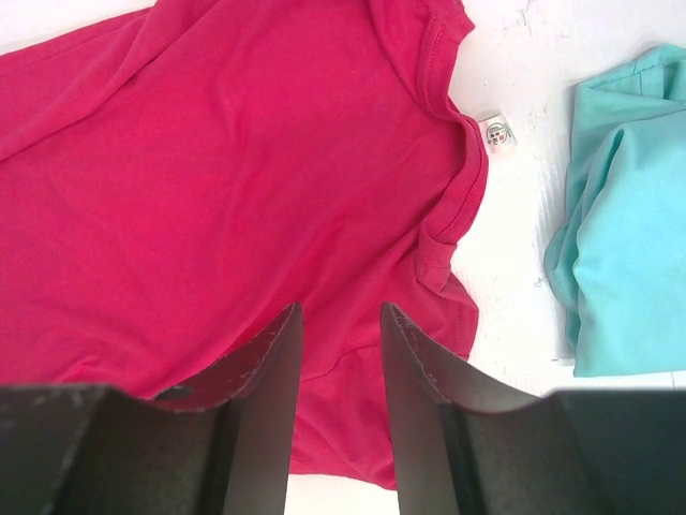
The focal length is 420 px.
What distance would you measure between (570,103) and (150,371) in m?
0.400

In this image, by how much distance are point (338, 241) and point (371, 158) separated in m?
0.069

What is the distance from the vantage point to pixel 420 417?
0.078 m

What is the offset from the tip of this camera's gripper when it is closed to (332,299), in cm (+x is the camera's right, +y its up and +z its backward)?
(-0.8, -1.2, -19.0)

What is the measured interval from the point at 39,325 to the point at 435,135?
375 mm

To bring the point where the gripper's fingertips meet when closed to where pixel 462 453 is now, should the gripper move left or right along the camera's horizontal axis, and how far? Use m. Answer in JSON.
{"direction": "right", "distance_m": 0.016}

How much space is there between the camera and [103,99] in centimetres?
32.1

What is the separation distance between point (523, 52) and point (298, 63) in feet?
0.545

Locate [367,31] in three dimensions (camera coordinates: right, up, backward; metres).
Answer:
(0.017, 0.170, -0.304)

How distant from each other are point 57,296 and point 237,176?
0.640ft

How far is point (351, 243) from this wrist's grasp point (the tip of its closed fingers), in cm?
18.4

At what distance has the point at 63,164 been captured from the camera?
33.9 centimetres

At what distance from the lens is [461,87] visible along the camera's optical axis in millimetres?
312

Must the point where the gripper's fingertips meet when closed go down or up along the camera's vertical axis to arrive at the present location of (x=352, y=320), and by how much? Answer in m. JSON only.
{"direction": "down", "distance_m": 0.028}

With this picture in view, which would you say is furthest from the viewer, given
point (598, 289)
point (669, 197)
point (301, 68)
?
point (301, 68)

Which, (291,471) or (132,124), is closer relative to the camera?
(132,124)

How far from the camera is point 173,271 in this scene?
0.348 m

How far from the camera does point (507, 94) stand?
0.310 meters

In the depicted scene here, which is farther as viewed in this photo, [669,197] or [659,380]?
[659,380]

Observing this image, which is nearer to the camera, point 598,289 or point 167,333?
point 598,289

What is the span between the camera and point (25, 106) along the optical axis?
1.069 feet

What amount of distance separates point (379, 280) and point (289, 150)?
123 millimetres

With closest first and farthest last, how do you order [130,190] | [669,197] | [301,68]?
1. [669,197]
2. [301,68]
3. [130,190]

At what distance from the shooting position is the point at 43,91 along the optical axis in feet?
1.059

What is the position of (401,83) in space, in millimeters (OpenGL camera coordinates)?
(43, 134, -310)

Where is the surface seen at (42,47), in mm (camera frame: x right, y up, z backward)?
(-236, 168, -324)

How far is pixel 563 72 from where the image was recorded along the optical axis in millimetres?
304
